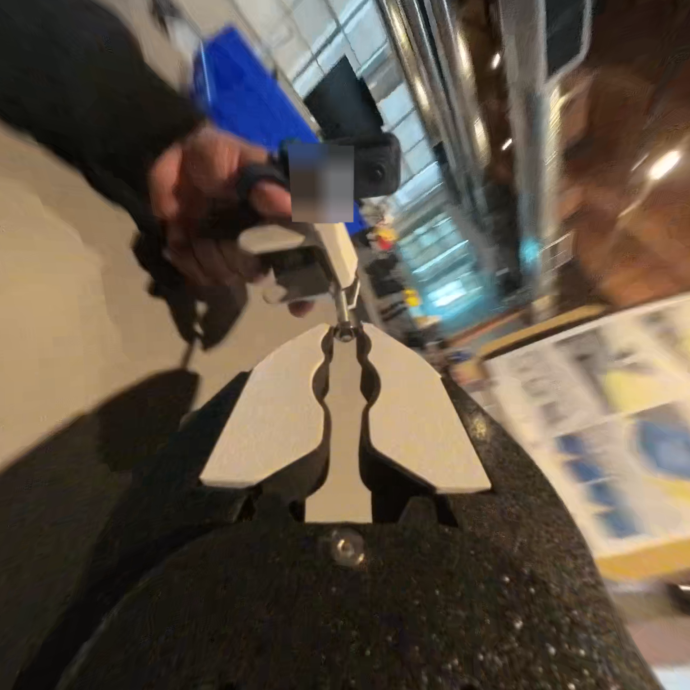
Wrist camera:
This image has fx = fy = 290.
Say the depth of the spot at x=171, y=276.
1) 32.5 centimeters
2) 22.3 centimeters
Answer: 2
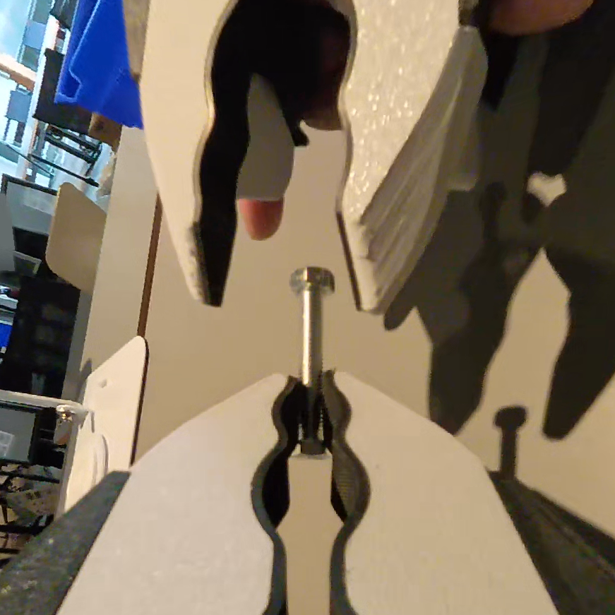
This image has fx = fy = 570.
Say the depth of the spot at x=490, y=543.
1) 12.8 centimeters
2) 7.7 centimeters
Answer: 2
